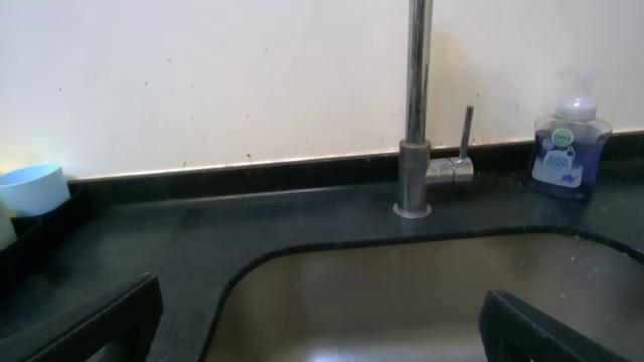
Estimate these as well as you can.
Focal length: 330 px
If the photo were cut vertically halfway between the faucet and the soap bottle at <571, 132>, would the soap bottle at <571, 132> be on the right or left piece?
right

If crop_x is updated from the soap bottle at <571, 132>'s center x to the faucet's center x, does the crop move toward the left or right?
left

